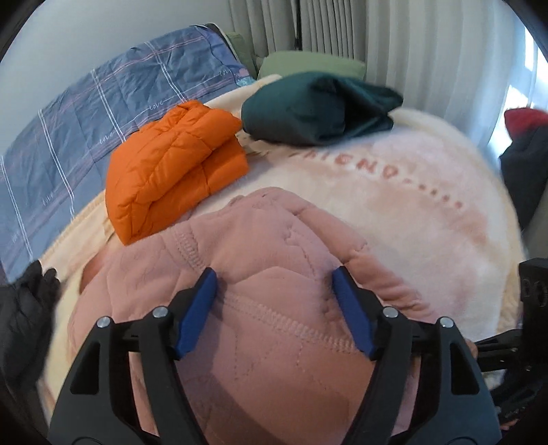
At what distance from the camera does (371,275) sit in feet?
0.44

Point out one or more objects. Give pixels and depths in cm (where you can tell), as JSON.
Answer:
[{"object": "blue checked quilt", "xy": [69, 123]}, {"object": "plush blanket", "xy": [411, 192], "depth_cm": 23.3}, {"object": "green pillow", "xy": [308, 62], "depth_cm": 76.1}]

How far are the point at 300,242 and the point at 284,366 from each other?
0.07 m

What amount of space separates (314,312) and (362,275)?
0.06 m

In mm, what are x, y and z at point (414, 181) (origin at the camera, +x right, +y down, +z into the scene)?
(191, -50, 241)

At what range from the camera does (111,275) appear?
0.12m

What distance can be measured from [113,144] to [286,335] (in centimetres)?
88.9

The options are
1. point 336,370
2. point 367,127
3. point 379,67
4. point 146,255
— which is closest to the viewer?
point 336,370

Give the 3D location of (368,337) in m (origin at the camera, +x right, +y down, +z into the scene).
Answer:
(0.035, 0.045, 0.065)

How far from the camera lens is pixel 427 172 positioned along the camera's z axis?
250mm

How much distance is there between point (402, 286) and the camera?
12.9cm

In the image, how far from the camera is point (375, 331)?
6.5cm

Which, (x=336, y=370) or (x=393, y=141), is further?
(x=393, y=141)

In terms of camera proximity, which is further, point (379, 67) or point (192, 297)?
point (379, 67)

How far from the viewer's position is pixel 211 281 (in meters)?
0.11

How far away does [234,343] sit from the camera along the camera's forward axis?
9.1cm

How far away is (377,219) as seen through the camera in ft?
0.73

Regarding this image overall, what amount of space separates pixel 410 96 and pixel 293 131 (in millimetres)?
871
